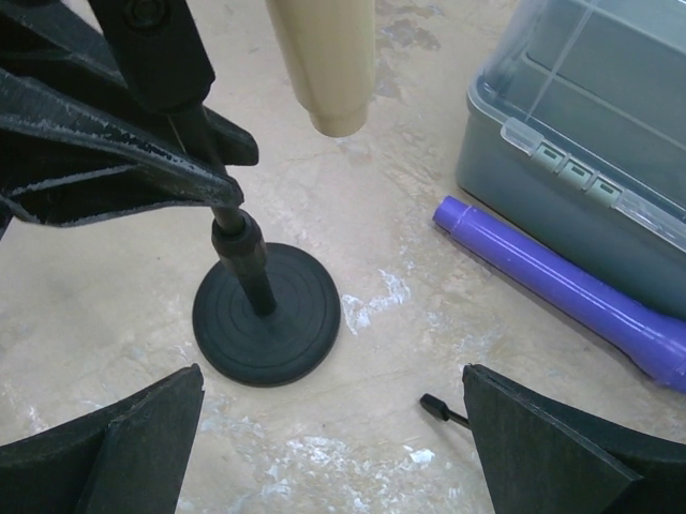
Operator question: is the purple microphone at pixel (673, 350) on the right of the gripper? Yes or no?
Yes.
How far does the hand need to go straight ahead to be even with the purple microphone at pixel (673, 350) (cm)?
About 10.4 centimetres.
